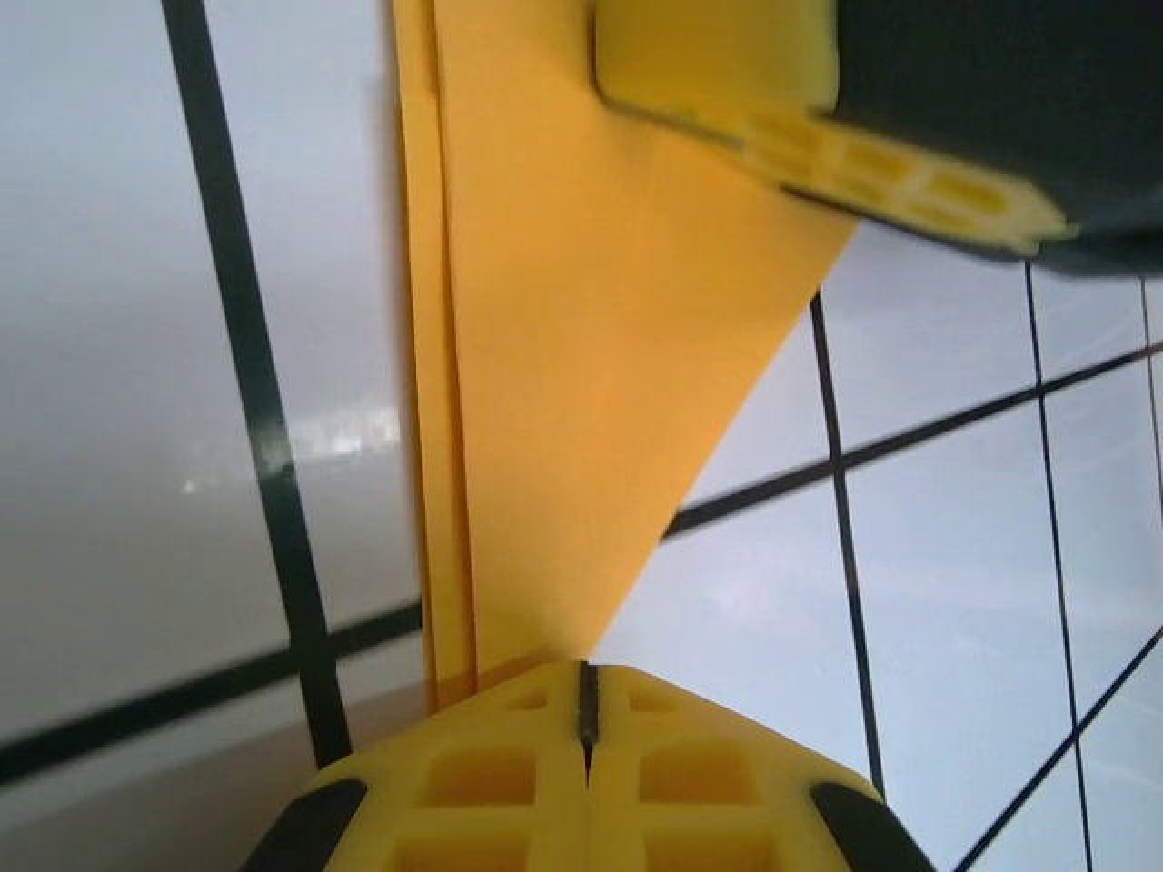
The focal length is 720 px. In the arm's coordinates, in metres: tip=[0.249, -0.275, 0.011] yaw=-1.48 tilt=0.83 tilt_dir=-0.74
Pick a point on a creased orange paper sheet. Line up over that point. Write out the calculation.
Creased orange paper sheet: pixel (631, 277)
Going straight down, the gripper lands at: (567, 694)
Gap right in the image ≈ 0.010 m
Gap up in the image ≈ 0.058 m
Image right, in the arm's axes = (cos(yaw), sin(yaw)) = (cos(-1.48), sin(-1.48)) = (0.091, -0.996)
Image up, in the arm's axes = (-sin(yaw), cos(yaw)) = (0.996, 0.091)
Move = gap right · image right + gap up · image up = 0.010 · (0.091, -0.996) + 0.058 · (0.996, 0.091) = (0.059, -0.005) m
Target = tip + move = (0.249, -0.275) + (0.059, -0.005) = (0.308, -0.280) m
Distance to move = √(0.059² + (-0.005)²) = 0.059 m
Lined up before moving (within 0.02 m)? 0.059 ≥ 0.02, so no
